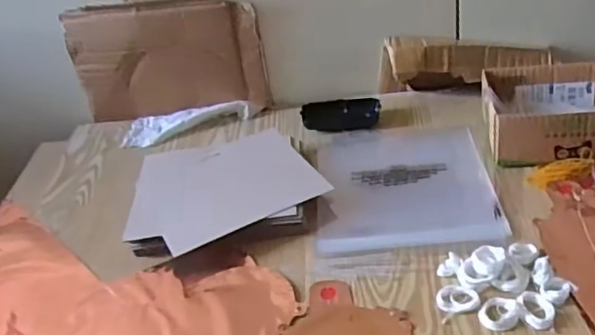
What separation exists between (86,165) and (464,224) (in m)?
0.535

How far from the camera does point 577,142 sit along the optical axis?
65.9 cm

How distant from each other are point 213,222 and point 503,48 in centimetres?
48.6

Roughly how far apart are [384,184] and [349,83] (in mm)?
245

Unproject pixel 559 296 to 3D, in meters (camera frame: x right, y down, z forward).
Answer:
(0.236, 0.117, 0.519)

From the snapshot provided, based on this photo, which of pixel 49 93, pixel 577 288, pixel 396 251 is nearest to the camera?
pixel 577 288

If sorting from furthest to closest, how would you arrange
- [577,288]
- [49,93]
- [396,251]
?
1. [49,93]
2. [396,251]
3. [577,288]

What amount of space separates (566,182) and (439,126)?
7.95 inches

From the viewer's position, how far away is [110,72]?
0.905m

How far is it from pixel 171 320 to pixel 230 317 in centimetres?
6.0

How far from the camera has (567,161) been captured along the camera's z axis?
0.666 metres

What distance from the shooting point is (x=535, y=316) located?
1.670 feet

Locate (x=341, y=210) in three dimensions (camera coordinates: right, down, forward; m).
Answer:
(0.051, 0.049, 0.671)

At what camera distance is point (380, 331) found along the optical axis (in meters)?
0.526

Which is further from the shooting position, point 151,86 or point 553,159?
point 151,86

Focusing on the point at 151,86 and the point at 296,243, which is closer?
the point at 296,243

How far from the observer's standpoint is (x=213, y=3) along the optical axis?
0.824 m

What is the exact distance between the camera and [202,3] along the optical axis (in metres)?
0.822

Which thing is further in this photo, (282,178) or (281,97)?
(281,97)

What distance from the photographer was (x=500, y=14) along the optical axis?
0.845m

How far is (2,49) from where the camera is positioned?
1.293 metres

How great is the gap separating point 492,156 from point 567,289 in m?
0.230

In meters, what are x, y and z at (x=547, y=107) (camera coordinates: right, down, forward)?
(0.329, -0.078, 0.751)
